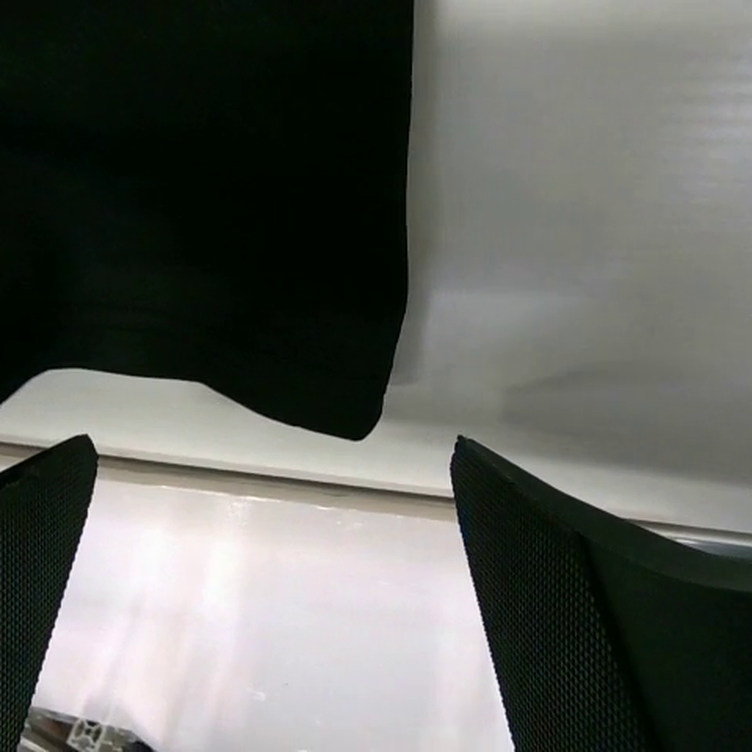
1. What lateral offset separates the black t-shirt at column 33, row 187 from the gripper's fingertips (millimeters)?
left 53
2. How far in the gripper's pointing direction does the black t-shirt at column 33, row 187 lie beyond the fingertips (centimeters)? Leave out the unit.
3.7
